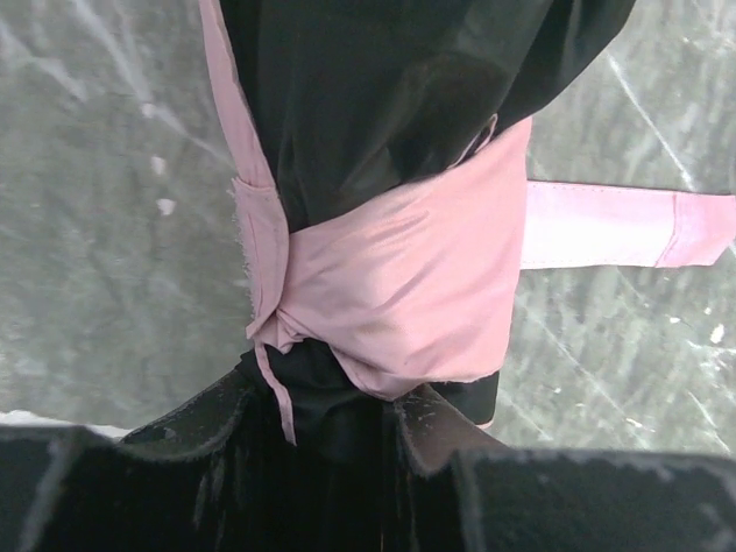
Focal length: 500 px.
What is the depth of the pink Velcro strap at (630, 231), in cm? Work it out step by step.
True size ≈ 2.8 cm
Edge pixels: (628, 265), (634, 189)
Apparent size = √((634 - 628)² + (265 - 189)²) = 76 px
Depth = focal length × true size / apparent size = 500 × 2.8 / 76 = 18.4 cm
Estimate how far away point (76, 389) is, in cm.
14.1
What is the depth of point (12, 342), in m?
0.132
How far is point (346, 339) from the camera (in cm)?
8.1
